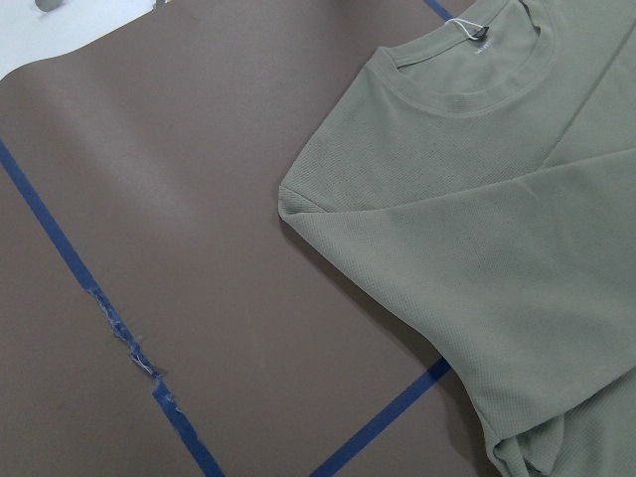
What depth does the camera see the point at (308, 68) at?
Approximately 415 millimetres.

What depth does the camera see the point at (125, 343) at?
Approximately 327 millimetres.

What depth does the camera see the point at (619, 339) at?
Approximately 340 millimetres.

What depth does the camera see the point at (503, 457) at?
Approximately 301 millimetres.

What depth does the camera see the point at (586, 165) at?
Approximately 392 millimetres.

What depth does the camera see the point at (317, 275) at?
Approximately 350 millimetres.

